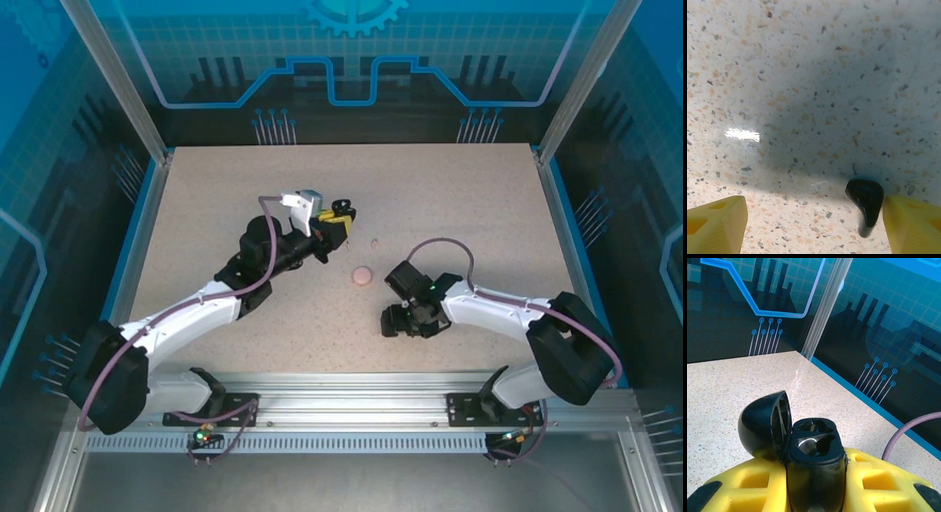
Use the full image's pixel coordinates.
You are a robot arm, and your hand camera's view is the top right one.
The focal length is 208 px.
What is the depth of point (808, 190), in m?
0.102
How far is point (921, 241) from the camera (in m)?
0.062
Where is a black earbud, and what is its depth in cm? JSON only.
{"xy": [866, 202], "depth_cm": 9.0}
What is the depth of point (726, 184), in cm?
11.1
